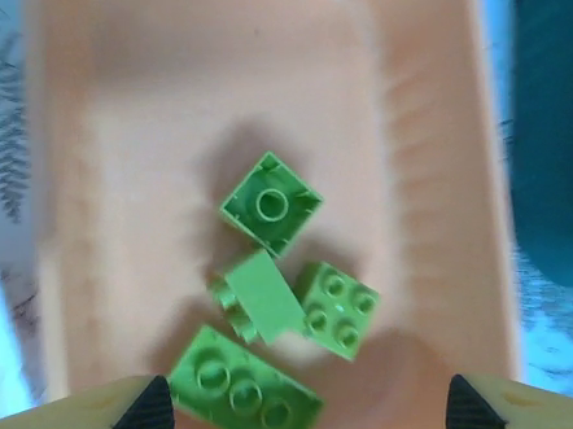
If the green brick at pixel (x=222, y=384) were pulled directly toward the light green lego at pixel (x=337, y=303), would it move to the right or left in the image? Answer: Right.
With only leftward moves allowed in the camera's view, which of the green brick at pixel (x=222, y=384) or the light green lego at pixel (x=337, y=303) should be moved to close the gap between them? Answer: The light green lego.
